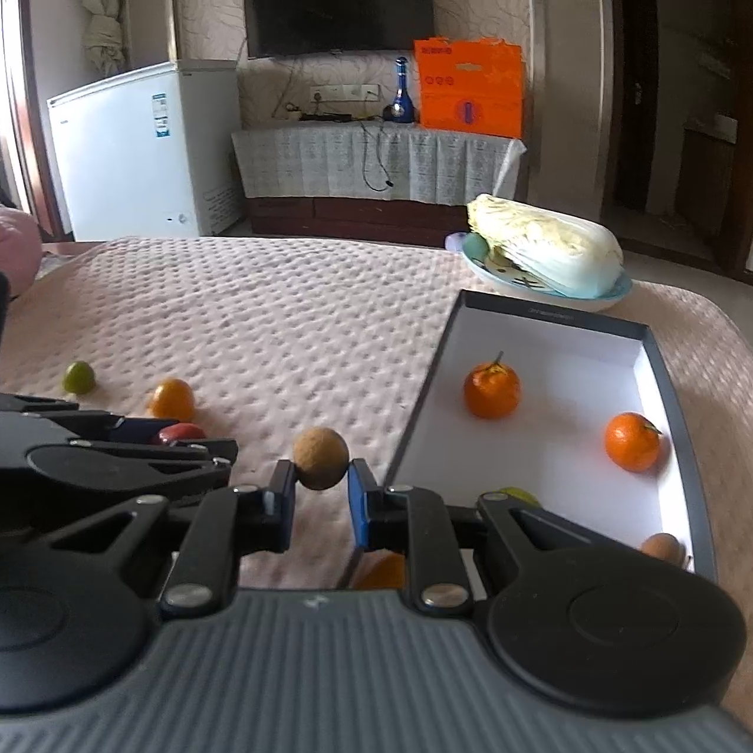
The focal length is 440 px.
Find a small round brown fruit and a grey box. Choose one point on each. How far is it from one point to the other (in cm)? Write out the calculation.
Small round brown fruit: pixel (321, 457), depth: about 14.1 cm
Grey box: pixel (666, 377), depth: about 24.1 cm
Gap in the image plane: about 24.9 cm
Depth gap = 24.1 - 14.1 = 10.0 cm
Total distance = sqrt(gap in the image plane^2 + depth gap^2) = sqrt(24.9^2 + 10.0^2) = 26.8 cm
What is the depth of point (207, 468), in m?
0.164
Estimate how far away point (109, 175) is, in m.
1.780
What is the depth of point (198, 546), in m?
0.069
